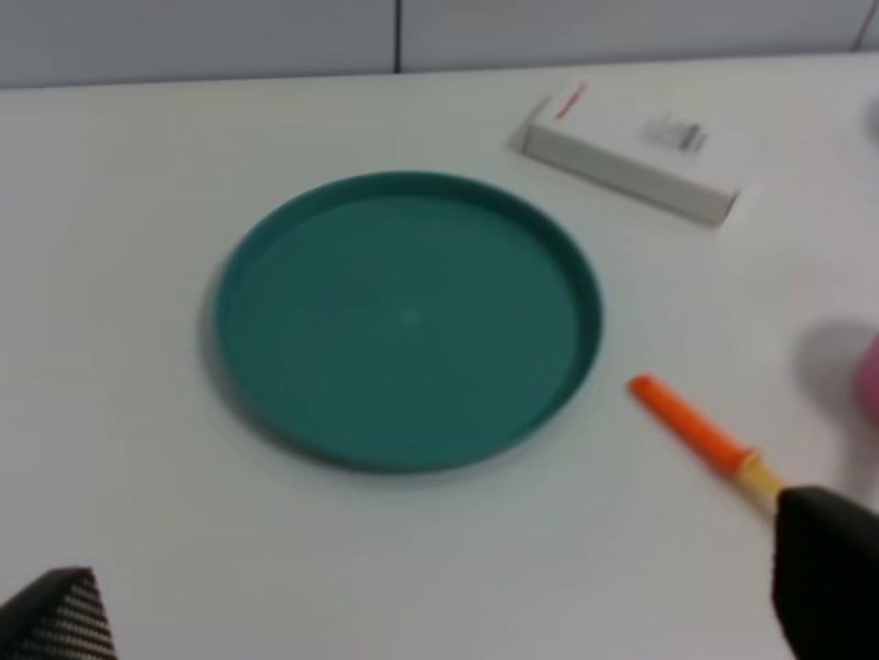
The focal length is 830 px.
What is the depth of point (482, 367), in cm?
48.2
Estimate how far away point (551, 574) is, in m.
0.407
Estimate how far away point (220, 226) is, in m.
0.549
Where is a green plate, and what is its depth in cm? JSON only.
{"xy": [408, 316], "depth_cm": 50.5}
